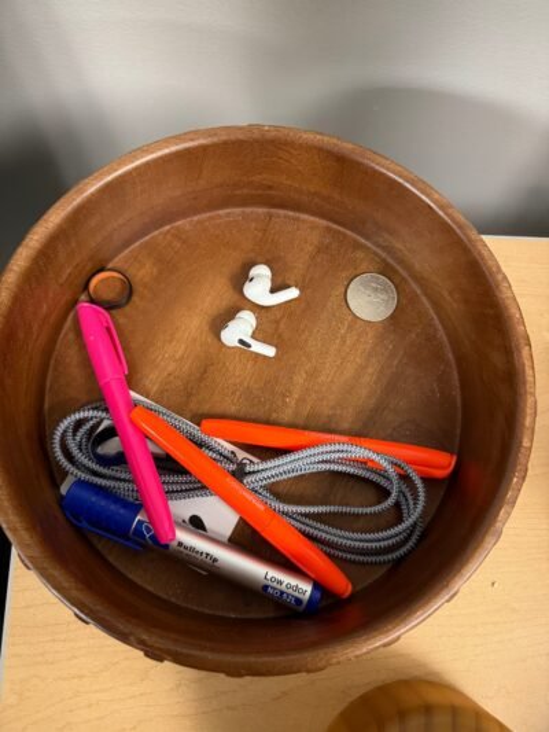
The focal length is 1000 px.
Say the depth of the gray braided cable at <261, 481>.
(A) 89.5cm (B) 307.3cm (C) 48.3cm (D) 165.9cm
C
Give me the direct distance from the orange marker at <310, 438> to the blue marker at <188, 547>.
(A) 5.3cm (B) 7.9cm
B
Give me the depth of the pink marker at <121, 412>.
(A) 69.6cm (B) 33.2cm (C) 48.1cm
C
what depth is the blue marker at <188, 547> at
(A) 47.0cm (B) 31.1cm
A
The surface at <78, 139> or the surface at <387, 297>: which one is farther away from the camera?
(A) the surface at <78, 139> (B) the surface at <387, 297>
A
